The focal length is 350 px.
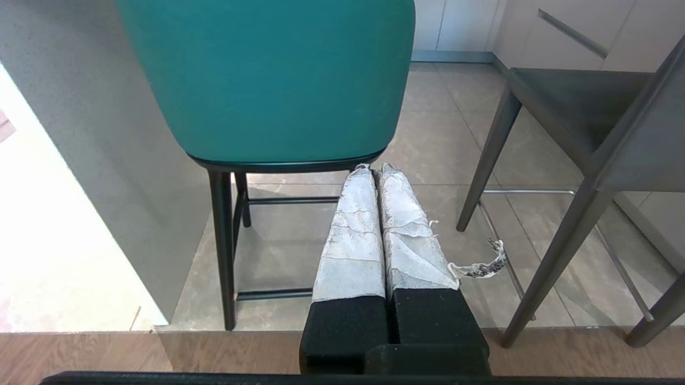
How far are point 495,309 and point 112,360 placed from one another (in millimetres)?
1018

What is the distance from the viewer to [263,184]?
1.349m

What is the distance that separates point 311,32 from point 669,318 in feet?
3.372

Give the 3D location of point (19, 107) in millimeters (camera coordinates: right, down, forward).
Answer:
(-463, -128, 495)

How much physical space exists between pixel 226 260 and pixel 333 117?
1.439 feet

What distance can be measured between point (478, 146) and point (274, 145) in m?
1.291

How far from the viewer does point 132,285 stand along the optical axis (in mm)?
791

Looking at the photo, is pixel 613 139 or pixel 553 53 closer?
pixel 613 139

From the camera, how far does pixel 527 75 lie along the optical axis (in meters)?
0.802

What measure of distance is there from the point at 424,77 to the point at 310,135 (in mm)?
1811

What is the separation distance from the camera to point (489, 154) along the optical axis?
3.181 feet

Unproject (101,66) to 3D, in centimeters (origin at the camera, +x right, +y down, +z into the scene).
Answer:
(-45.1, -24.4, 64.5)

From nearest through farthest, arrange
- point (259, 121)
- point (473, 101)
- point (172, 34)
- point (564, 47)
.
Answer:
point (172, 34) < point (259, 121) < point (564, 47) < point (473, 101)

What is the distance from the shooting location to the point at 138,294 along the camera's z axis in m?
0.815

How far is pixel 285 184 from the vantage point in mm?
1353

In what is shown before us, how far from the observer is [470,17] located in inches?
81.73

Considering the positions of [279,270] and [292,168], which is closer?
[292,168]

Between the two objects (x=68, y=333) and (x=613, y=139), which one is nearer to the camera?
(x=613, y=139)

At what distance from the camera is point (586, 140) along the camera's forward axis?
1.982 feet

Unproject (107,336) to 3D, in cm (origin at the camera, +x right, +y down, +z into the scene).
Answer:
(-61.0, 36.6, 89.5)

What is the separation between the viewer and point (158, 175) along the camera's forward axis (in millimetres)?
859

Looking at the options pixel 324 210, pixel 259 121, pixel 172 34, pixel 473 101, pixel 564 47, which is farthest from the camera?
pixel 473 101

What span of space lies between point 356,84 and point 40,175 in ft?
4.924
